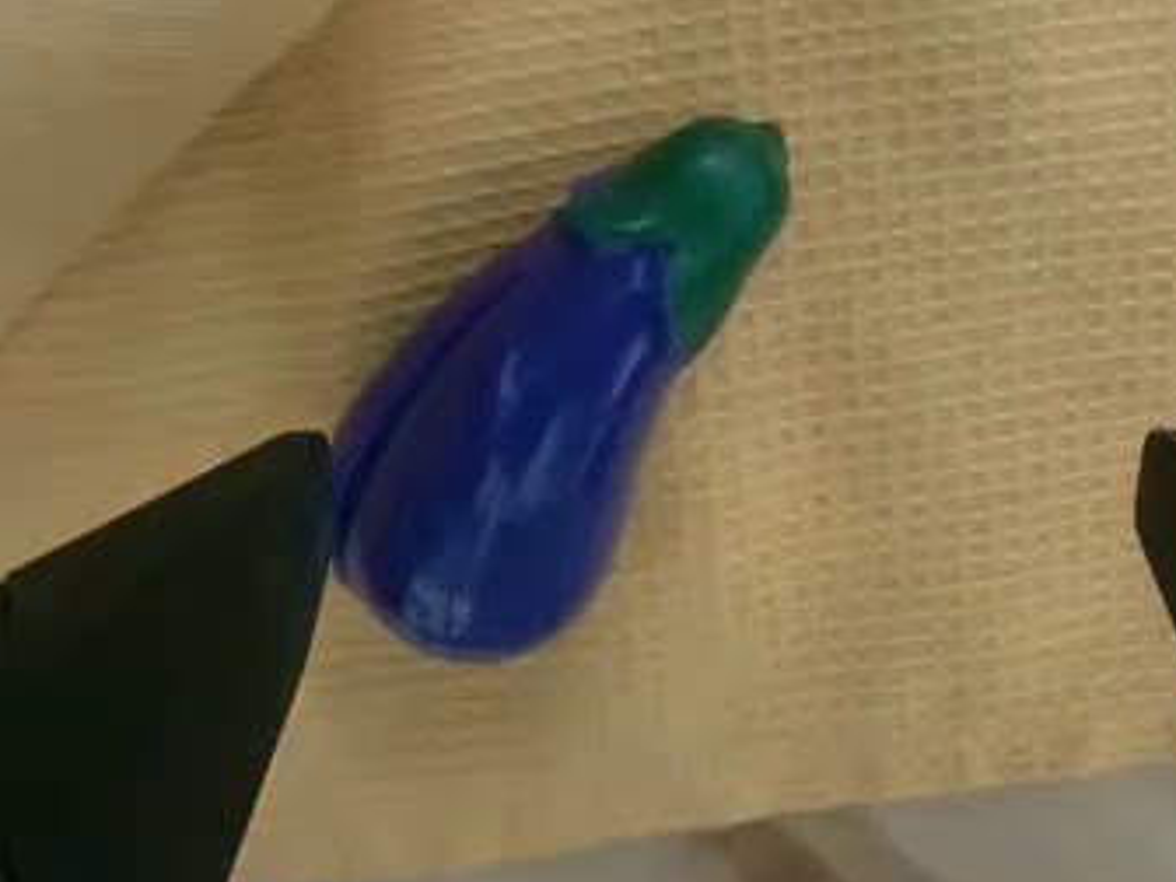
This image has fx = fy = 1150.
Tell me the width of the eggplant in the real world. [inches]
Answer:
Roughly 1.2 inches.
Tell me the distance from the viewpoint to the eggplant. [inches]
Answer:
About 5.0 inches from the camera.
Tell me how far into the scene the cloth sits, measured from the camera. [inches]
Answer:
The cloth sits about 6.0 inches away.
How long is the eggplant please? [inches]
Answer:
Somewhere around 2.5 inches.
